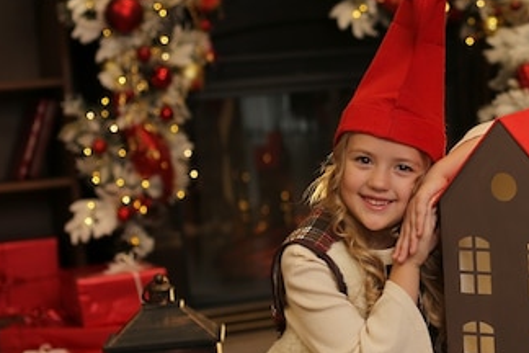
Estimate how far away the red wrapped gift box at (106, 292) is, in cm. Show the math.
Opposite edges: (60, 277), (165, 273)
True span ≈ 29.0 cm
Apparent span = √((165 - 60)² + (277 - 273)²) = 105 px
Focal length ≈ 1430 px
Distance from the camera = focal length · true span / apparent span = 1430 · 29.0 / 105 = 395.0 cm
